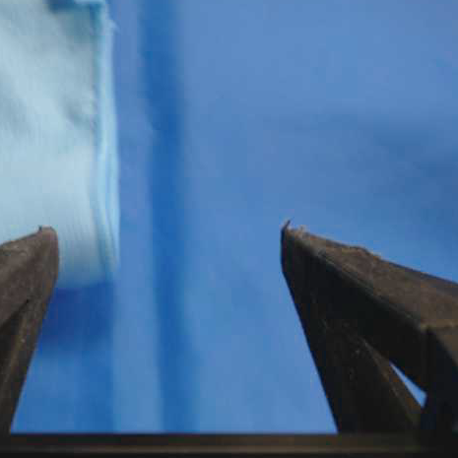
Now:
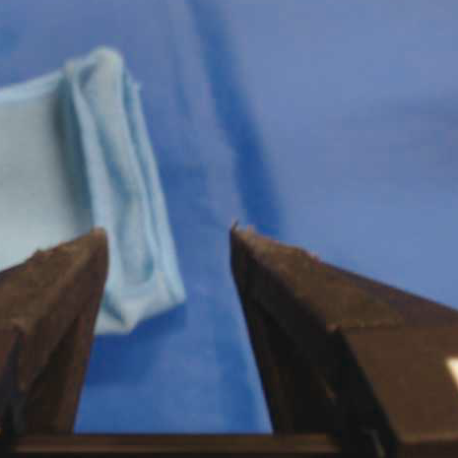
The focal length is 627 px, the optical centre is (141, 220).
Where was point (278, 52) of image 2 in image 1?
[223, 33]
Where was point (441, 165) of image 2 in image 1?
[369, 207]
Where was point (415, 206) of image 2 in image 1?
hidden
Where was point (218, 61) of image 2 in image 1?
[153, 27]
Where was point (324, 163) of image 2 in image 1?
[247, 177]
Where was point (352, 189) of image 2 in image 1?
[270, 215]
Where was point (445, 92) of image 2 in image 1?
[391, 124]
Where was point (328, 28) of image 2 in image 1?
[284, 18]
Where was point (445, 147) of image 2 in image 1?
[377, 187]
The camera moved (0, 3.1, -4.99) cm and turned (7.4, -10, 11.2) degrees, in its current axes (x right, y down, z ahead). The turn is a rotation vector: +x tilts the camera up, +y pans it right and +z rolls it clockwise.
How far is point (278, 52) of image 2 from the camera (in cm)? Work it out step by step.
Same point in image 1: (223, 33)
Lens distortion: small
Without the rotation = (223, 33) rotated by (-7.4, 10, -11.2) degrees = (302, 90)
Shift in y = 90 - 52 = 38 px
Pixels from centre = 90 - 220 = -130 px
Depth = (focal length * move down - pixels from centre * move ahead) / shift = (627 * 3.1 - (-130) * (-4.99)) / 38 = (1943.7 - 648.7) / 38 = 1295 / 38 = 34.1 cm
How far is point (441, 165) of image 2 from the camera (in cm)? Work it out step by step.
Same point in image 1: (369, 207)
Lens distortion: small
Without the rotation = (369, 207) rotated by (-7.4, 10, -11.2) degrees = (503, 231)
Shift in y = 231 - 165 = 66 px
Pixels from centre = 231 - 220 = 11 px
Depth = (focal length * move down - pixels from centre * move ahead) / shift = (627 * 3.1 - 11 * (-4.99)) / 66 = (1943.7 - (-54.89)) / 66 = 1998.59 / 66 = 30.3 cm
